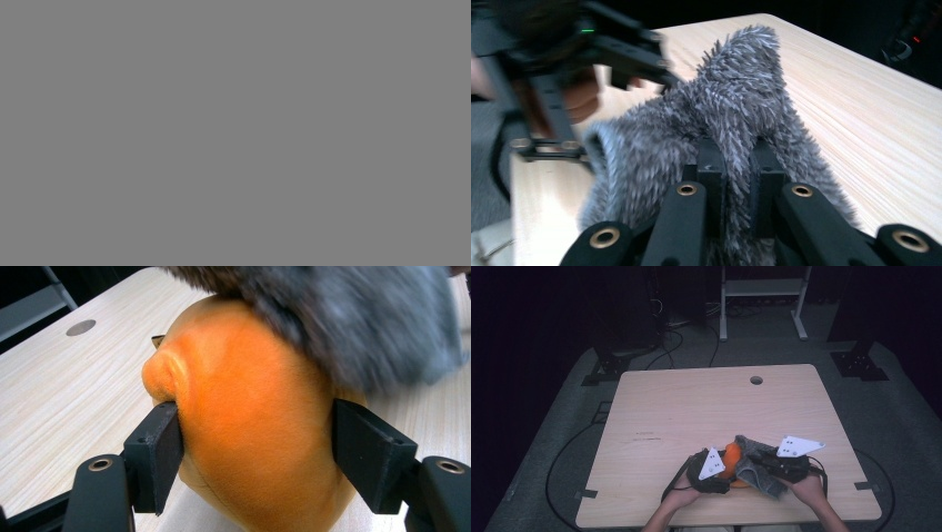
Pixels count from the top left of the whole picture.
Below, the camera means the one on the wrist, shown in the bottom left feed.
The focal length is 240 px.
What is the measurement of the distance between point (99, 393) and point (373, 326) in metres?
0.275

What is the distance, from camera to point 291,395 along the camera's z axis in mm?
80

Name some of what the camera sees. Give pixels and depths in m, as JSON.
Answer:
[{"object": "orange plush toy", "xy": [256, 427], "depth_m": 0.079}, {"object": "grey furry cloth", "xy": [345, 316], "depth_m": 0.067}]

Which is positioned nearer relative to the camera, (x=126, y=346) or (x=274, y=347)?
(x=274, y=347)

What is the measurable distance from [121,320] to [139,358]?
12.9cm

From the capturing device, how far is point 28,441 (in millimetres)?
235

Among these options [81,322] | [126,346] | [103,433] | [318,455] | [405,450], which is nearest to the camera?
[405,450]

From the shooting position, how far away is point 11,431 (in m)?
0.250

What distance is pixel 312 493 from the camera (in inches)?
3.37

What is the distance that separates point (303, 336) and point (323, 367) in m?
0.012

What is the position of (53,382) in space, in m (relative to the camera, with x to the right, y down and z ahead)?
(-0.227, -0.021, 0.300)

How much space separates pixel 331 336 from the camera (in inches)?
2.71

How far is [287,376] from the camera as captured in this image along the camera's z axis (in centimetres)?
7.9

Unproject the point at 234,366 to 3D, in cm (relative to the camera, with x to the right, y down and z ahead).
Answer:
(0.0, -1.1, 8.0)

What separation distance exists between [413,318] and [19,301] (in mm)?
2191

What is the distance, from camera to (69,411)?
0.836 ft

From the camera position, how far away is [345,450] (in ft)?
0.271

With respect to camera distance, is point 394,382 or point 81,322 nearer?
point 394,382
